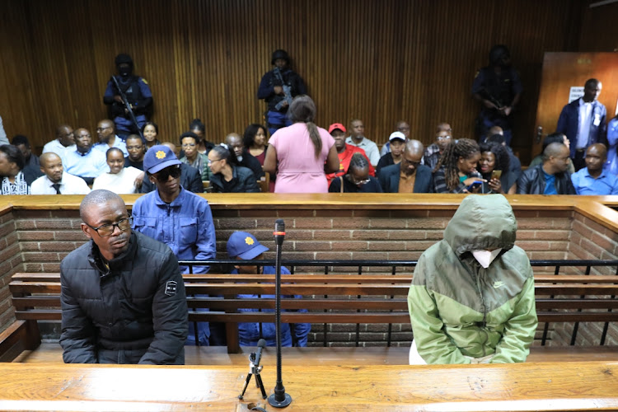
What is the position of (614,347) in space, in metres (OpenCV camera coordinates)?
(1.93, 0.89, 2.86)

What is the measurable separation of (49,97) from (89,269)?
7376 mm

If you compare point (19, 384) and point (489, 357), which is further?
point (489, 357)

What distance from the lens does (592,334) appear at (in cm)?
316

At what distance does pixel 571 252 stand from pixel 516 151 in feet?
18.0

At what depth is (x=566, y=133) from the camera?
672cm

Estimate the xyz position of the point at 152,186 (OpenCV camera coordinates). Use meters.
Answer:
(-1.31, -0.16, 3.79)

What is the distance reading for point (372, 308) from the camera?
270 centimetres

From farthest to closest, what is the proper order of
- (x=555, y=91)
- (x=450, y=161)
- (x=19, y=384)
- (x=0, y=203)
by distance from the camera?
1. (x=555, y=91)
2. (x=450, y=161)
3. (x=0, y=203)
4. (x=19, y=384)

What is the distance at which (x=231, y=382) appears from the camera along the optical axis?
1334 mm

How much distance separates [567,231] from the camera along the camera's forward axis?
334 centimetres

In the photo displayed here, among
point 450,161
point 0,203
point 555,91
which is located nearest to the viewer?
point 0,203

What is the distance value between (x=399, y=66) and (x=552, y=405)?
24.6 ft

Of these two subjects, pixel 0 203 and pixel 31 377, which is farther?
pixel 0 203

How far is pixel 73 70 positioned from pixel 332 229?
6.81 metres

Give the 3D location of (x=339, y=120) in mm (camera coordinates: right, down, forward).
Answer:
(550, -1560, 8281)

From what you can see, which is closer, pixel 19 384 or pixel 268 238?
pixel 19 384

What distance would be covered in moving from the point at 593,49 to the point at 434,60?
2.48m

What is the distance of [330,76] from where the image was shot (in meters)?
8.04

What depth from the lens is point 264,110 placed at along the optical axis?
8219mm

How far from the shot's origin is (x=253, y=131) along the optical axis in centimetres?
529

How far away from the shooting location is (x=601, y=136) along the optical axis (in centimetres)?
660

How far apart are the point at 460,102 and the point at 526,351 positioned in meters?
7.05
